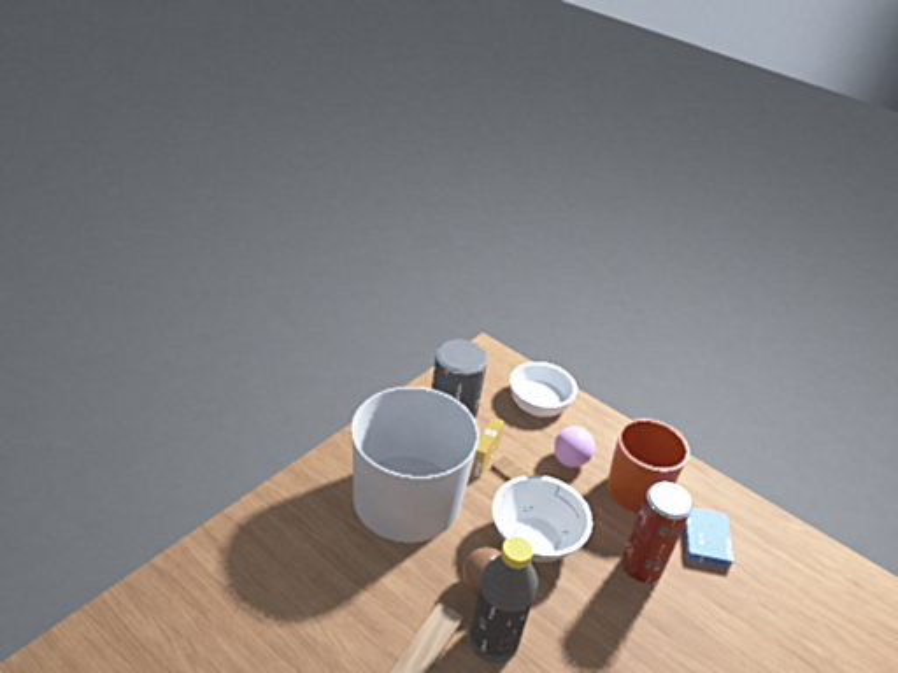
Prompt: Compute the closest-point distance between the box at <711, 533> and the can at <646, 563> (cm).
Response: 4 cm.

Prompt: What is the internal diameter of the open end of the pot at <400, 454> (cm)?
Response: 15 cm.

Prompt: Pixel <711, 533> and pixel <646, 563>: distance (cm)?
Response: 13 cm.

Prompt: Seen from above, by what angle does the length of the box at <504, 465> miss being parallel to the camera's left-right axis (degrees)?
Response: 44°.

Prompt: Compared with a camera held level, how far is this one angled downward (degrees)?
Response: 38°.

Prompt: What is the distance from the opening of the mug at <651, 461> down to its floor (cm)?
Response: 9 cm.

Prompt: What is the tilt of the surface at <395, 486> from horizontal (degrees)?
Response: 87°.

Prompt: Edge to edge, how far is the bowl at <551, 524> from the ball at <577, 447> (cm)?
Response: 7 cm.

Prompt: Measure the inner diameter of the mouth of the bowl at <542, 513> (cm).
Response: 12 cm.

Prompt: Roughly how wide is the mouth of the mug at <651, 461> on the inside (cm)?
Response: 9 cm.

